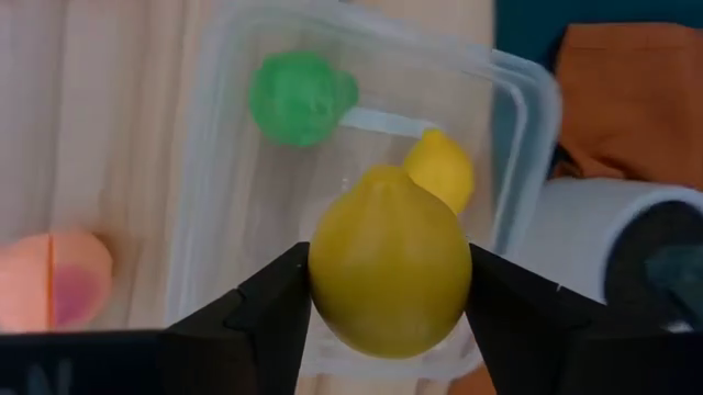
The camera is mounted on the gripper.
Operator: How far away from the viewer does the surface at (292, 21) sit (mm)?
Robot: 204 mm
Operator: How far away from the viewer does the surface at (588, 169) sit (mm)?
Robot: 244 mm
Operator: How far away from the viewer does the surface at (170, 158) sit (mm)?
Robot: 204 mm
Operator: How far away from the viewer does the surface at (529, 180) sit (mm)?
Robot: 256 mm
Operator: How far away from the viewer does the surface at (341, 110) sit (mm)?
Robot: 180 mm
